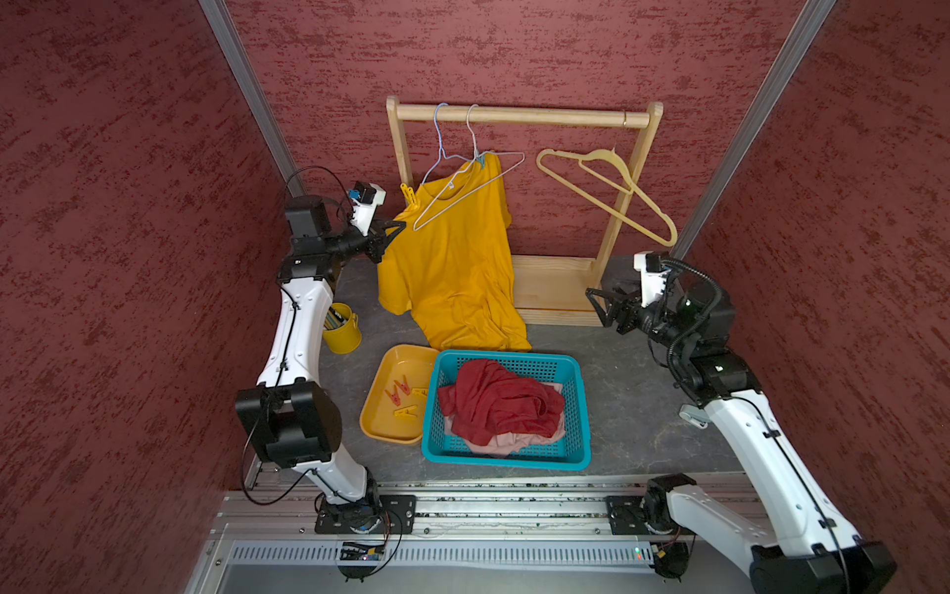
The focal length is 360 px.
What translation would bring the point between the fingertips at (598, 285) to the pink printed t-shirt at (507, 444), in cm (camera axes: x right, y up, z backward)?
-17.0, -35.3, -10.6
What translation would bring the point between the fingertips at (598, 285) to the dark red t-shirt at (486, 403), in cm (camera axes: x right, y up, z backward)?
-21.8, -25.1, -6.8
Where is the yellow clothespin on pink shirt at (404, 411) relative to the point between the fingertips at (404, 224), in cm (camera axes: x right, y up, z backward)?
-2.8, -43.5, -12.8
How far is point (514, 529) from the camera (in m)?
0.742
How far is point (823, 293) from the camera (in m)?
0.720
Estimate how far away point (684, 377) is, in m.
0.528
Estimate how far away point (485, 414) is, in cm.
75.6
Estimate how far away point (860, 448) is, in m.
0.647
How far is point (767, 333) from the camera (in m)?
0.859
